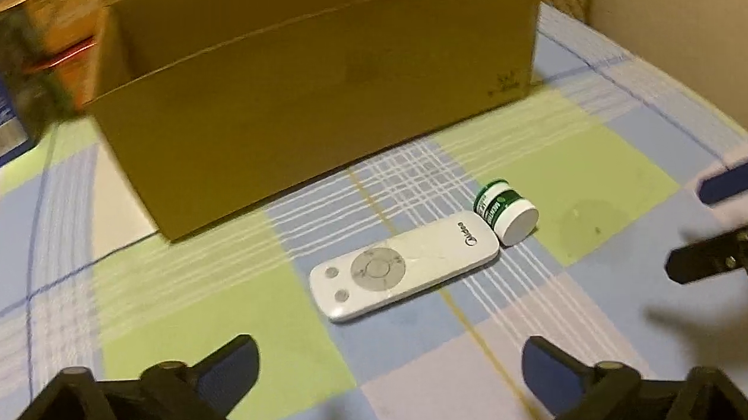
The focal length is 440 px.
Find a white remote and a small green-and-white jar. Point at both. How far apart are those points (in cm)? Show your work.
White remote: pixel (405, 267), depth ≈ 25.5 cm
Small green-and-white jar: pixel (509, 210), depth ≈ 26.3 cm
Offset across the image ≈ 7.2 cm
Depth offset = 26.3 − 25.5 = 0.8 cm
Distance = √(offset across the image² + depth offset²) = √(7.2² + 0.8²) = 7.2 cm
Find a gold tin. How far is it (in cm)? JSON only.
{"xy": [58, 6], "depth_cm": 30.4}
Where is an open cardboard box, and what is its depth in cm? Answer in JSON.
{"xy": [313, 95], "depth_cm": 27.0}
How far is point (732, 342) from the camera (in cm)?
21.6
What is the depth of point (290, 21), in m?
0.226
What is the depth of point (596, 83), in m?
0.399
